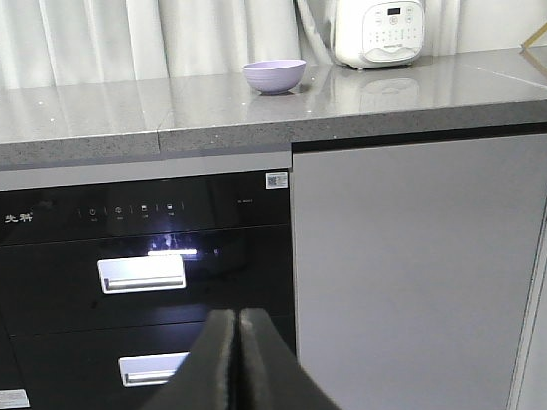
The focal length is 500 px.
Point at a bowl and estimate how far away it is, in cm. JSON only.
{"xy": [275, 76], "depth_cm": 101.0}
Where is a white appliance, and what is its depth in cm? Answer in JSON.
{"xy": [374, 35], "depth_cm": 118.8}
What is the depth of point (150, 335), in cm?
104.6
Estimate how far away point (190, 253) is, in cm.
96.3
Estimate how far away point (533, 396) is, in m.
1.03
